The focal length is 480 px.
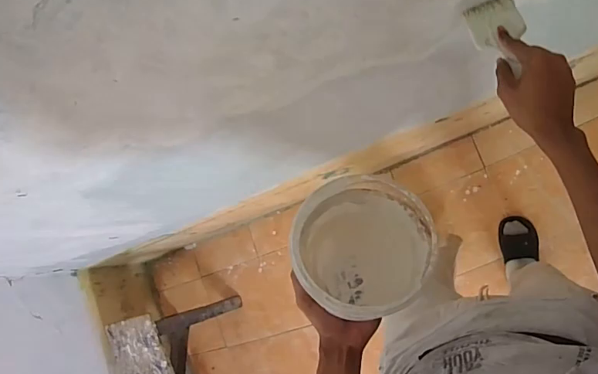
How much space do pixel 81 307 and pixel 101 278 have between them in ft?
0.67

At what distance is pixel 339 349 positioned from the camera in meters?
0.57

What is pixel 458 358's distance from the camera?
0.45 meters

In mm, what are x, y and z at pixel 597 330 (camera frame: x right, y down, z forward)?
(335, 183, 461)

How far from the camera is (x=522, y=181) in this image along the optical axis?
1.38 m

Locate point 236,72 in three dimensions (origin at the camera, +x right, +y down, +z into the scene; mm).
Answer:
(-79, -135, 563)

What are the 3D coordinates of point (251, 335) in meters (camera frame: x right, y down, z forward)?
(-0.207, 0.584, 1.815)

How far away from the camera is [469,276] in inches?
57.72

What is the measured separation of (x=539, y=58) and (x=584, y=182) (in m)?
0.15

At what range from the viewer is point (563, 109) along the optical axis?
0.44 metres

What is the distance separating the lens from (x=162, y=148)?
2.400 feet

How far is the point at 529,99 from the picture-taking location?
0.45 metres

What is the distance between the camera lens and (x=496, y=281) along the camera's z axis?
4.559ft

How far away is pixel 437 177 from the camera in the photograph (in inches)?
58.97
